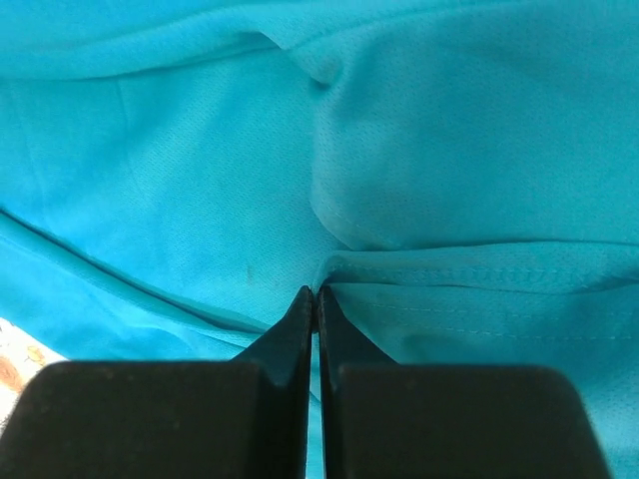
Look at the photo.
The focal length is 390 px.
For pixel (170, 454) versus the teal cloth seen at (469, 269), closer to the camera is pixel (170, 454).
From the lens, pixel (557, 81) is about 93 mm away.
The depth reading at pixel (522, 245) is 114 mm.
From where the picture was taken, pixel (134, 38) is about 129 mm away.
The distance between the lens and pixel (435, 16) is 90 mm.
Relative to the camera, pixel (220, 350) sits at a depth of 192 mm.
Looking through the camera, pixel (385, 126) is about 106 mm away.
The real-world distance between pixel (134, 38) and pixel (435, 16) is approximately 98 mm.
